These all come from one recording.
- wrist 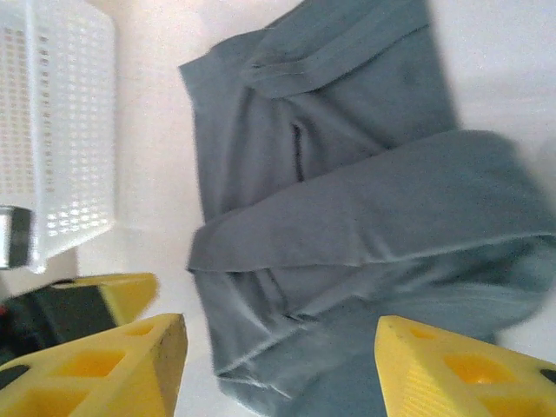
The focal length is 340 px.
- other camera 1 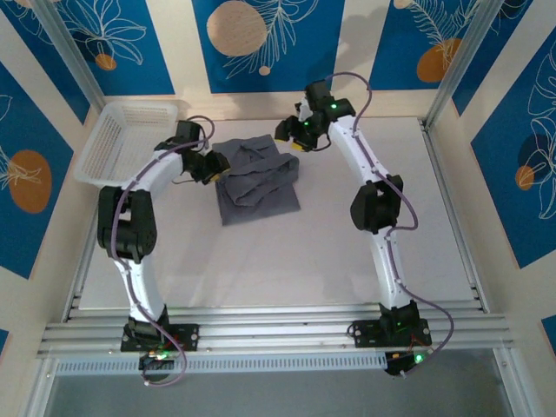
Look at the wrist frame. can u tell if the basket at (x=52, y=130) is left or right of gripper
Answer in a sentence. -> Relative to my fingers, the basket at (x=52, y=130) is on my left.
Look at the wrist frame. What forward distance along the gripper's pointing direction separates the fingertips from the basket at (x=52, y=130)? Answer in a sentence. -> Along where the gripper points, the separation between its tips and the basket at (x=52, y=130) is 292 mm.
